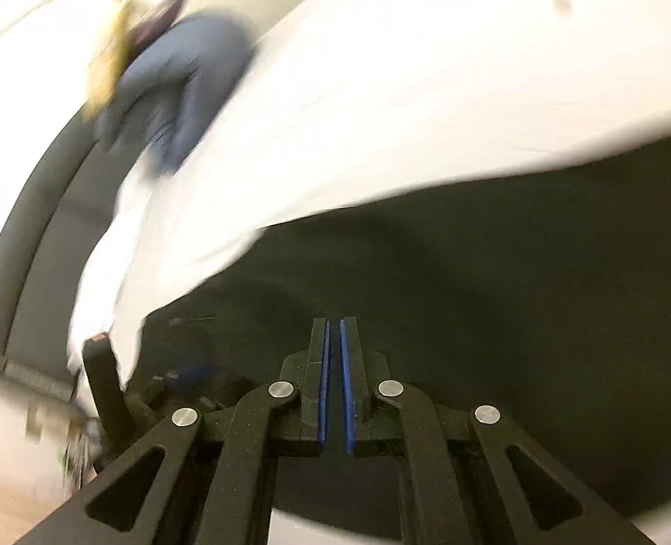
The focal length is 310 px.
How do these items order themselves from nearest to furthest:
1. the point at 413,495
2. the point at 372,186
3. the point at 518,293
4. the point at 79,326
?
the point at 413,495
the point at 518,293
the point at 372,186
the point at 79,326

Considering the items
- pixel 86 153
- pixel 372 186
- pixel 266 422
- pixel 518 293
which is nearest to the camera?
pixel 266 422

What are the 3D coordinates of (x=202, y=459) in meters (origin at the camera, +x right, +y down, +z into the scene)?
(-0.034, 0.048, 0.066)

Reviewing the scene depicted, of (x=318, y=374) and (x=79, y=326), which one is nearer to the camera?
(x=318, y=374)

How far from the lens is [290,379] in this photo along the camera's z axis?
94mm

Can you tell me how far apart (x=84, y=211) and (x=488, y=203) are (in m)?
1.908

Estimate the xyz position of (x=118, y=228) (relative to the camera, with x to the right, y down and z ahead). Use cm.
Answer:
(-100.9, -19.2, 121.9)

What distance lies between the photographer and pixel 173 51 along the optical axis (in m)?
0.722

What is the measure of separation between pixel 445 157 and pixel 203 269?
0.395 m

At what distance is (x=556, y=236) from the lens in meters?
0.156

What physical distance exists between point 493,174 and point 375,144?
13.7cm

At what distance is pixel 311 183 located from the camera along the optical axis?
0.351 metres

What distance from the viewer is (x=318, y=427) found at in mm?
77

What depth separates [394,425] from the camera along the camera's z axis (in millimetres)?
76

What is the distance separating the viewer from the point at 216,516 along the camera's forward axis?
0.043m

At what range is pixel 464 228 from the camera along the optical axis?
19.4 cm

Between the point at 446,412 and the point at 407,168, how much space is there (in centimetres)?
21.8

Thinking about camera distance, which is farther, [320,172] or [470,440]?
[320,172]

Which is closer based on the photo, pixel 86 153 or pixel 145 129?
pixel 145 129

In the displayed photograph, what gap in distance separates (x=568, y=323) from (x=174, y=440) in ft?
0.618

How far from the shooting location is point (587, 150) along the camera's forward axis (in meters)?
0.145

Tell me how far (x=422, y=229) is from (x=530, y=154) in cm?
9.5

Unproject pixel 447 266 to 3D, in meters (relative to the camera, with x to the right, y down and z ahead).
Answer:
(0.073, -0.004, 0.200)
